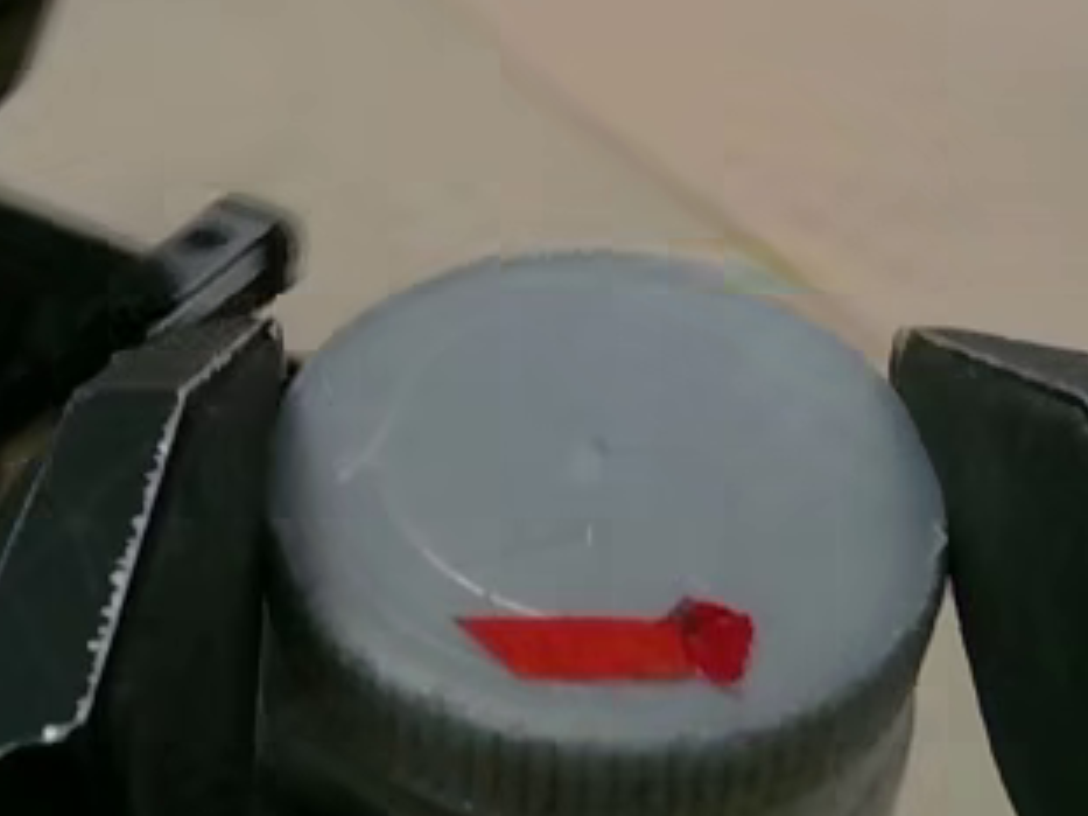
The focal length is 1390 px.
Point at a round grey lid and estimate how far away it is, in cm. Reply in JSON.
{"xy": [592, 450], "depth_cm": 9.2}
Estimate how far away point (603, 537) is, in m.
0.09
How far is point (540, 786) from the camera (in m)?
0.08
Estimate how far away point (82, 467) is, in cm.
7.5
